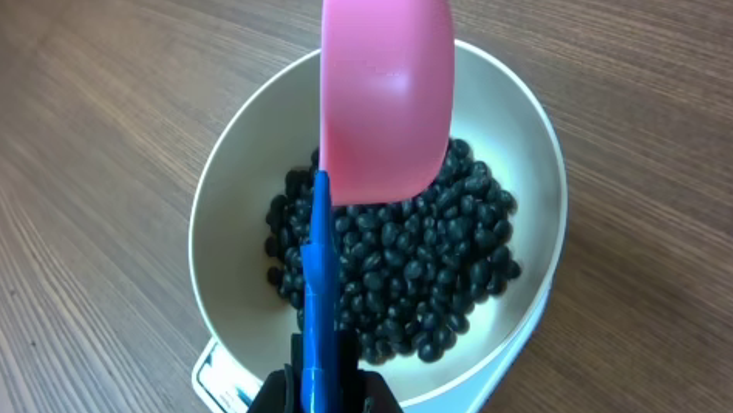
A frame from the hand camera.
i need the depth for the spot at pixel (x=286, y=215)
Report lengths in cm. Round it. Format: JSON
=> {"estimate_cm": 27}
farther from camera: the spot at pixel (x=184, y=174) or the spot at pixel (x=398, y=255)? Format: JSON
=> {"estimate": "spot at pixel (x=184, y=174)"}
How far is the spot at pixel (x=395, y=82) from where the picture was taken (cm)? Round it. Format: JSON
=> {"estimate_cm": 14}
